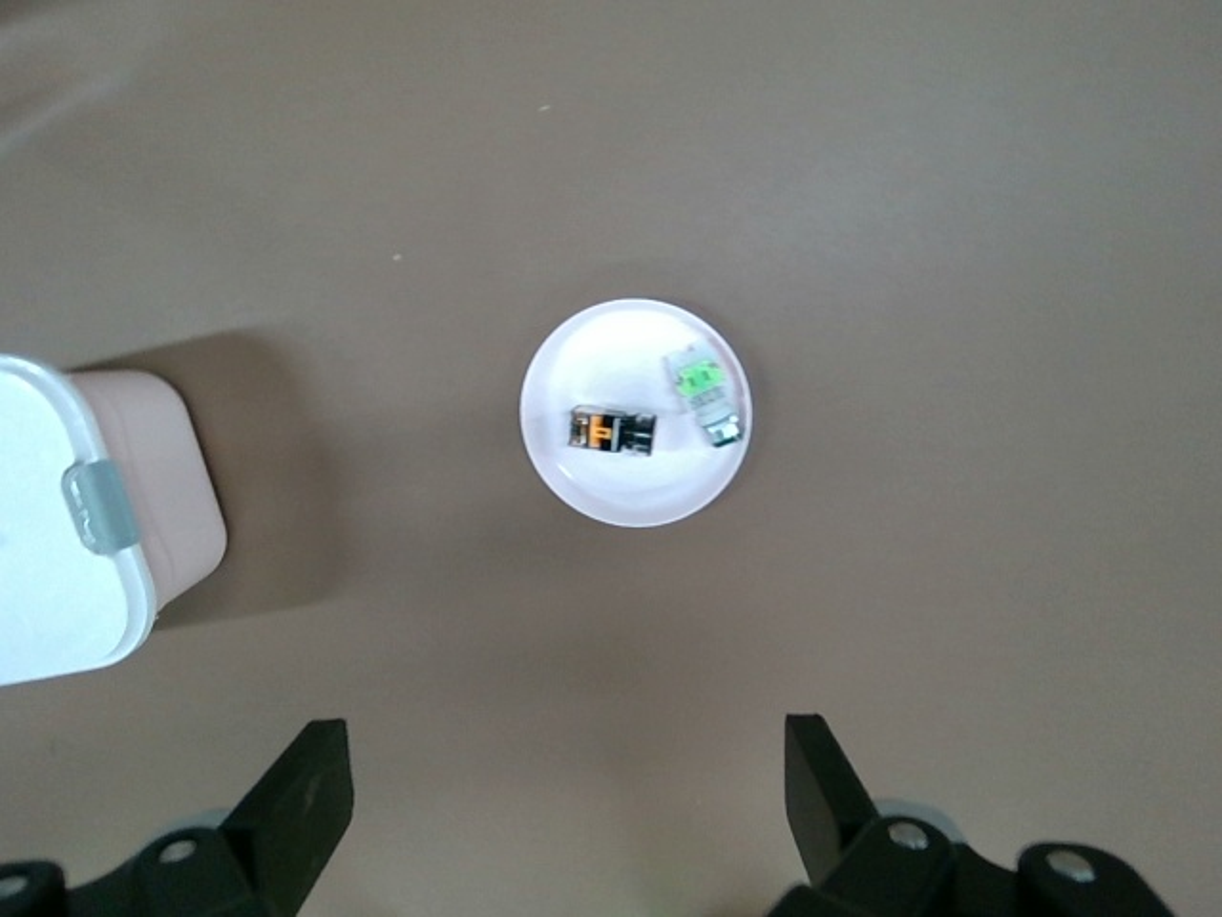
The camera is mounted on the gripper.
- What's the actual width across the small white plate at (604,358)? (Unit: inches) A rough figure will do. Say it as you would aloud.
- Seven inches.
